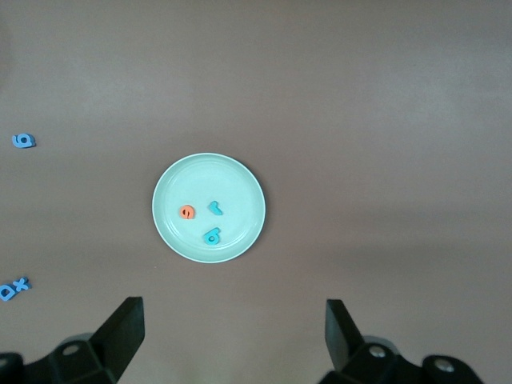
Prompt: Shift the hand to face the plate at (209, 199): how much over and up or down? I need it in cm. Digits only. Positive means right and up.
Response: -7.4, +0.2

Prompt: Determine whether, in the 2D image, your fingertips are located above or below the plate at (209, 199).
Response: below

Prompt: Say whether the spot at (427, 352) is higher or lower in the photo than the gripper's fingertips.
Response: lower

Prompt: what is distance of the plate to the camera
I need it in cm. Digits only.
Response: 56.1

